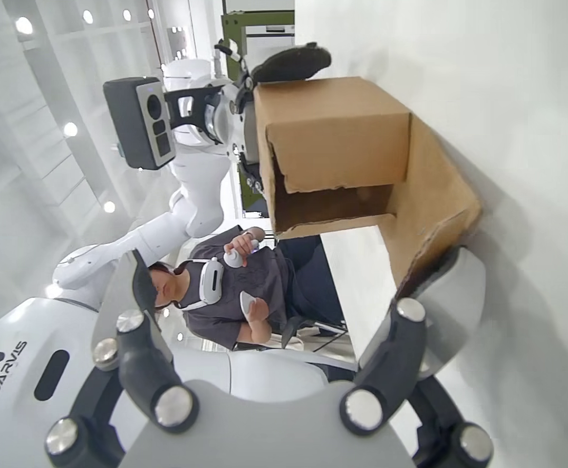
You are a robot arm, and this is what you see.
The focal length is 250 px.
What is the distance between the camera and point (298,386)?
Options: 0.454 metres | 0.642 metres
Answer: 0.454 metres
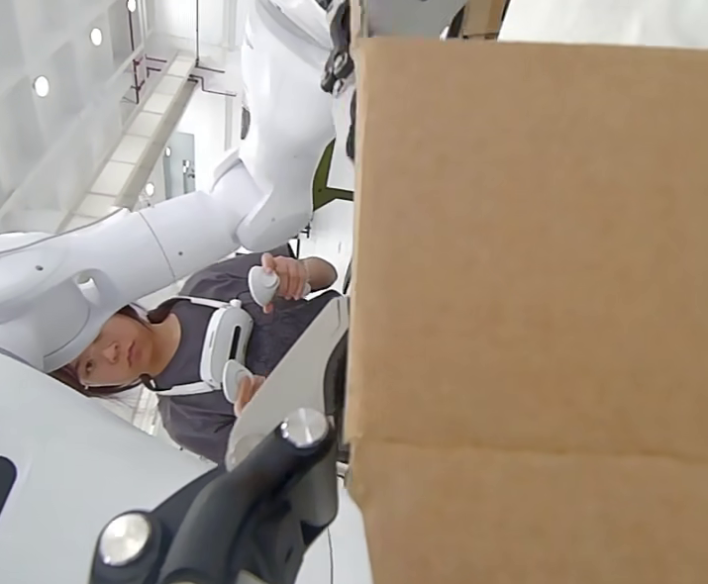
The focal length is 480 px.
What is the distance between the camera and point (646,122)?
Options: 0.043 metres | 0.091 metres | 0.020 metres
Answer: 0.091 metres
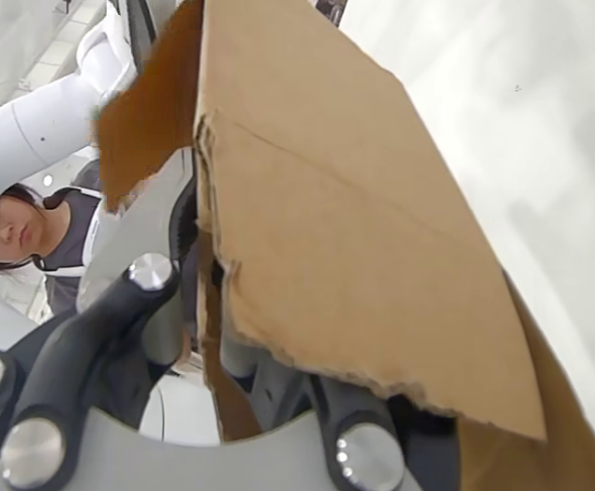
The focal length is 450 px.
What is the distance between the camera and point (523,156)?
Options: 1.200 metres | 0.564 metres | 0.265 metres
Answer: 0.265 metres
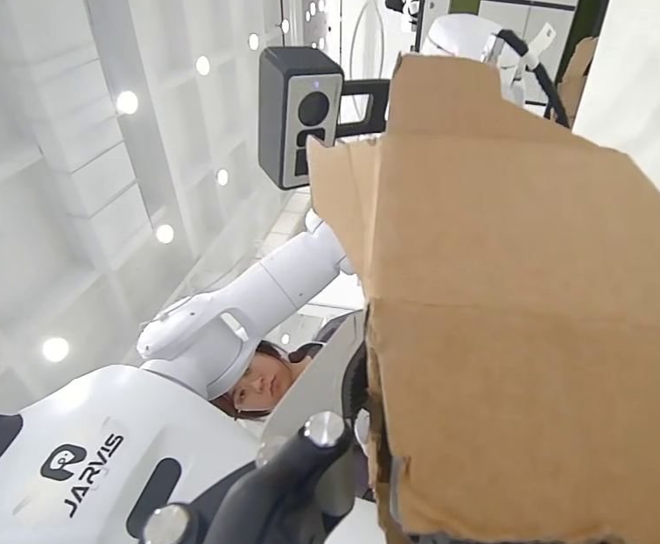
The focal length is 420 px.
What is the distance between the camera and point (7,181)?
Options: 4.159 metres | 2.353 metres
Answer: 4.159 metres
